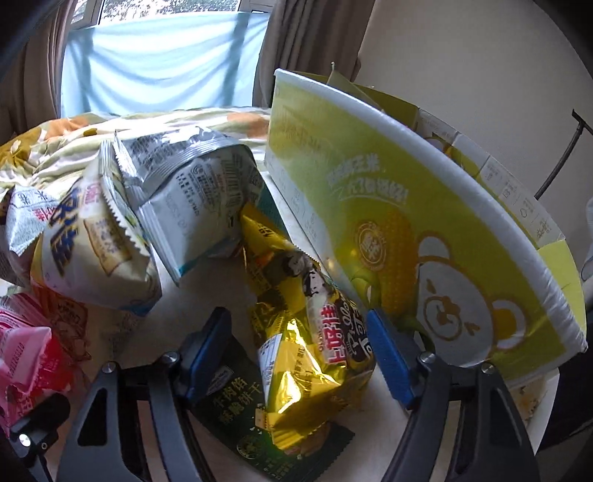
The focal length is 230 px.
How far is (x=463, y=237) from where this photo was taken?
64 millimetres

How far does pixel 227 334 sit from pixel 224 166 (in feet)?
0.272

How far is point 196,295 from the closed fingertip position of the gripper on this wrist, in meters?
0.066

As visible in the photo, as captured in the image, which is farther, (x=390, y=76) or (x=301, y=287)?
(x=390, y=76)

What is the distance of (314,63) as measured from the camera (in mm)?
938

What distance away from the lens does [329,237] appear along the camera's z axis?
0.156 m

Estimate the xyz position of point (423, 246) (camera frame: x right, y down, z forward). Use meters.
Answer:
(0.052, -0.003, 0.083)

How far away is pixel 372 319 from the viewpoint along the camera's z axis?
96 mm

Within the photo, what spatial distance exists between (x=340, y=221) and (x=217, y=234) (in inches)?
2.95

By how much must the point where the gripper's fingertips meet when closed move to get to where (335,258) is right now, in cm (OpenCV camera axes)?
(2.5, -3.2, 2.7)

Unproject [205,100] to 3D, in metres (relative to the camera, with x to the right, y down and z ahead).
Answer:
(-0.519, -0.863, 1.001)

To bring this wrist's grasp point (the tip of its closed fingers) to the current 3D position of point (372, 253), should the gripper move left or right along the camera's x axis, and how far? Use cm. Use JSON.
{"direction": "right", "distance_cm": 3.9}

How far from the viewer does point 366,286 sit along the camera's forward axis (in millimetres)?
127

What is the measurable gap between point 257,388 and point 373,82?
1.338 m

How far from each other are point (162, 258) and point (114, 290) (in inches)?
1.06

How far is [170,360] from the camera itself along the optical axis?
0.212 ft

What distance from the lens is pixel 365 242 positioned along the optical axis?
0.121 metres

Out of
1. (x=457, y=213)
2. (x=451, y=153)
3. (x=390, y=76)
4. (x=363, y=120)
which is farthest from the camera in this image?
(x=390, y=76)

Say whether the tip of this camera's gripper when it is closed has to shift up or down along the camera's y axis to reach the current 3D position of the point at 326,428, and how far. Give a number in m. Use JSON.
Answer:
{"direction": "down", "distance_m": 0.057}

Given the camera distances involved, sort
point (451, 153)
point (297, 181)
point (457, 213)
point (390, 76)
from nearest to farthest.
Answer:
point (457, 213) < point (297, 181) < point (451, 153) < point (390, 76)

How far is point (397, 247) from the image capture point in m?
0.098

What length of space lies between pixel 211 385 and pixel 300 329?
2.20 inches

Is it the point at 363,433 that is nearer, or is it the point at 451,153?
the point at 363,433

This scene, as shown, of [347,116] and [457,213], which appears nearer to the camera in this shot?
[457,213]

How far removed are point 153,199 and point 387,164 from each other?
0.348 ft

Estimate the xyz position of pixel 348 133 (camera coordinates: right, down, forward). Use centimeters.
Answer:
(2.7, -6.3, 10.7)

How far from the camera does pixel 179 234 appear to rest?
0.085m
